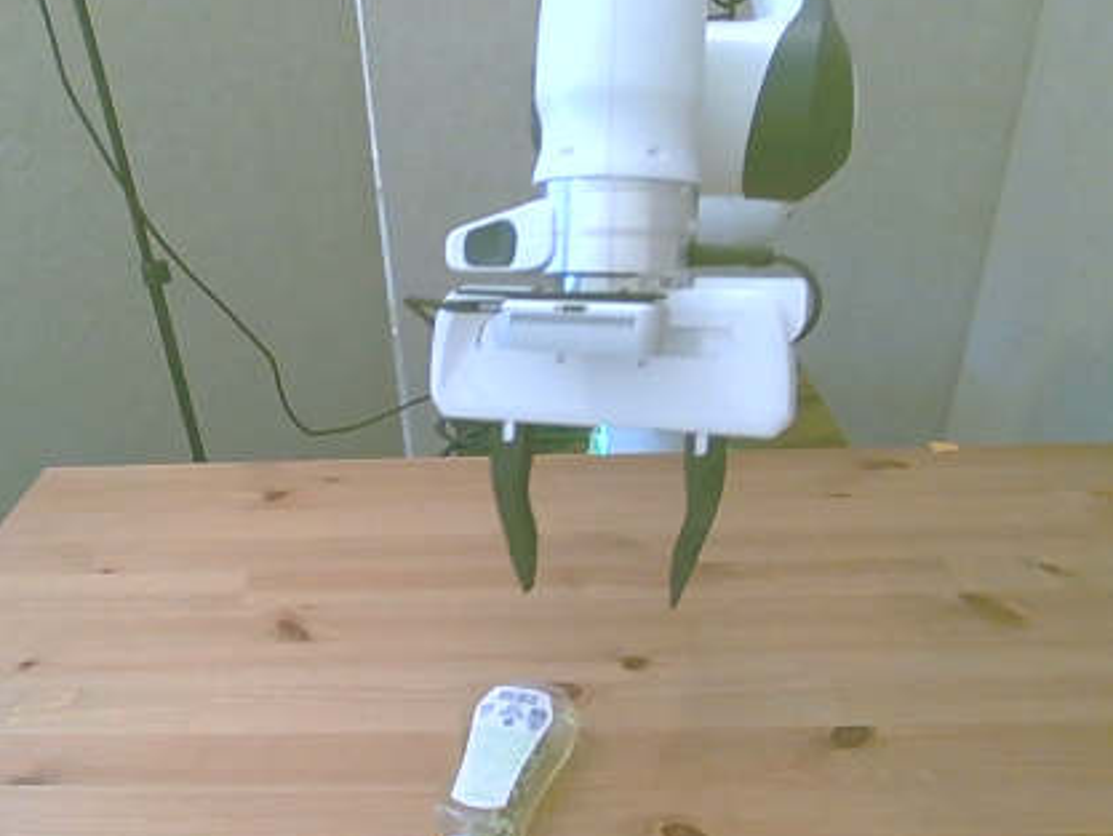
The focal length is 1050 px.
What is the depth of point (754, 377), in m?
0.54
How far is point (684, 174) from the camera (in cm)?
52.8
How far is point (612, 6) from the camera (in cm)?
49.8
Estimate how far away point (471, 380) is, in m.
0.59
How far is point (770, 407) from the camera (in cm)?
53.5
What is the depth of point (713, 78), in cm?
57.4
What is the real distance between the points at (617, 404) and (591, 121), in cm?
14.2
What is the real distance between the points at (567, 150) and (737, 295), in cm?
11.2
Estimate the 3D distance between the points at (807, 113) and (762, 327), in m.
0.13
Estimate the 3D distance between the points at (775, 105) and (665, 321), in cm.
13.8
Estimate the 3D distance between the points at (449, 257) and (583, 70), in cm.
11.6
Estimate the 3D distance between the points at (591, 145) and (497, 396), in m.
0.14
